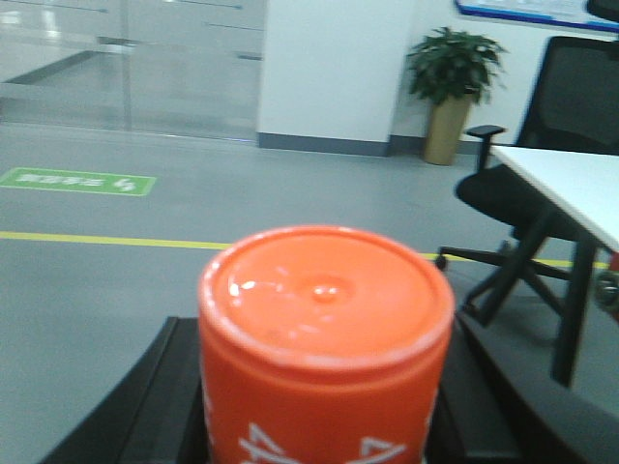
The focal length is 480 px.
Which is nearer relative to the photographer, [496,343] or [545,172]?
[496,343]

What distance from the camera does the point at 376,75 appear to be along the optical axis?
3.461 metres

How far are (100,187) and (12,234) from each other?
1.993ft

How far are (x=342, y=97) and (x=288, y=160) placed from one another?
63.5 cm

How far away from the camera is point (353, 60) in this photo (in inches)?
133.67

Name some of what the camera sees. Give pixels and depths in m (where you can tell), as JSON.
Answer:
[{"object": "blue-edged board", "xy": [532, 11]}, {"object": "orange bottle", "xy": [327, 337], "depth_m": 0.076}]

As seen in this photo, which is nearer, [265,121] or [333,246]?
[333,246]

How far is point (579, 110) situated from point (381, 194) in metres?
1.238

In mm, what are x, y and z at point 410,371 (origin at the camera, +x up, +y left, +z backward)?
(-24, -15, -74)

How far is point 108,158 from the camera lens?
10.006 ft

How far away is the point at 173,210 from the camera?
2437 millimetres

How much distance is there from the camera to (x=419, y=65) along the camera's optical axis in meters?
3.462

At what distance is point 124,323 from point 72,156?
70.71 inches

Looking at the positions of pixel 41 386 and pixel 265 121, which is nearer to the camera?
pixel 41 386

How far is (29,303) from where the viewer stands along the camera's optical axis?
166.4 centimetres

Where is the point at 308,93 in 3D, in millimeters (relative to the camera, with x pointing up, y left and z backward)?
(883, 14, -3463)

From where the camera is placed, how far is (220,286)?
0.276ft

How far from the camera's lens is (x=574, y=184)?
1.226m
